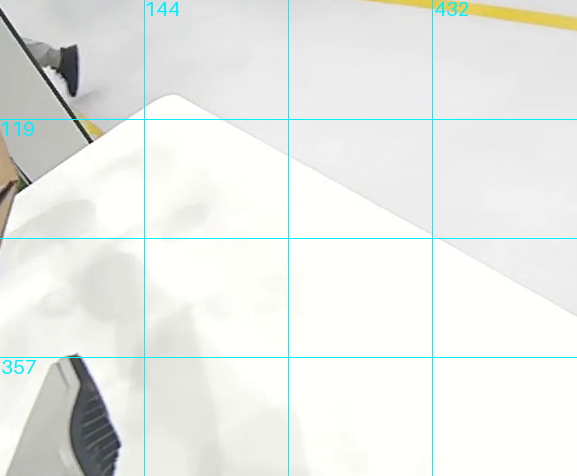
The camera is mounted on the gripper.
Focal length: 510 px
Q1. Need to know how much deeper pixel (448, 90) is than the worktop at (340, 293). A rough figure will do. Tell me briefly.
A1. That's about 1.34 m.

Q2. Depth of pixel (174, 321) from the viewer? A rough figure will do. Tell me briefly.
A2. 0.46 m, roughly.

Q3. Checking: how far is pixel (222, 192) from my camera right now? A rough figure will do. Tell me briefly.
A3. Depth: 0.58 m.

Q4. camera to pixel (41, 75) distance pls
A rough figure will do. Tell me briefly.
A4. 1.39 m from the camera.

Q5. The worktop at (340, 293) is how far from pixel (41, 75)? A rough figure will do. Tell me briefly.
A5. About 1.25 m apart.

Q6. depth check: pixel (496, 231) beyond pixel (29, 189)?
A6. yes

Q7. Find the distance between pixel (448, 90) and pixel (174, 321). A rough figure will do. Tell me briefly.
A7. Looks like 1.55 m.

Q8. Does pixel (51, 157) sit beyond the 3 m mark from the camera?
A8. no

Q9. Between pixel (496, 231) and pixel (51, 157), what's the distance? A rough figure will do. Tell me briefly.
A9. ~1.16 m

